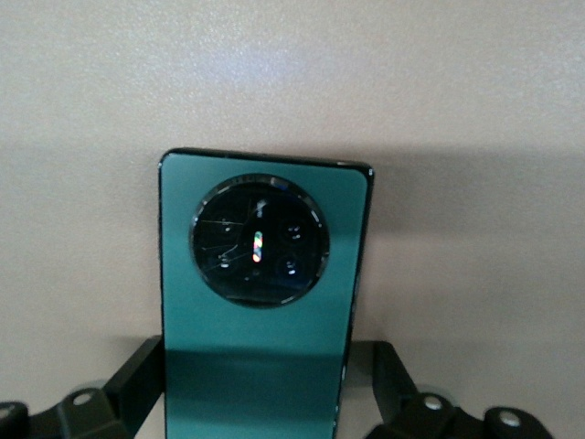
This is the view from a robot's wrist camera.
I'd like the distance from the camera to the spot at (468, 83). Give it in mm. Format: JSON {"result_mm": 118}
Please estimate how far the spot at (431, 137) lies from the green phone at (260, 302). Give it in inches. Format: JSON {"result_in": 3.3}
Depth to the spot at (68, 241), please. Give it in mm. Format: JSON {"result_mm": 137}
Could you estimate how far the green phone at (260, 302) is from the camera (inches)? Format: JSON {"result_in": 4.9}
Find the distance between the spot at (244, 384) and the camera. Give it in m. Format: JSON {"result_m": 0.137}
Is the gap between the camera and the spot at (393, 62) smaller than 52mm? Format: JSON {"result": false}
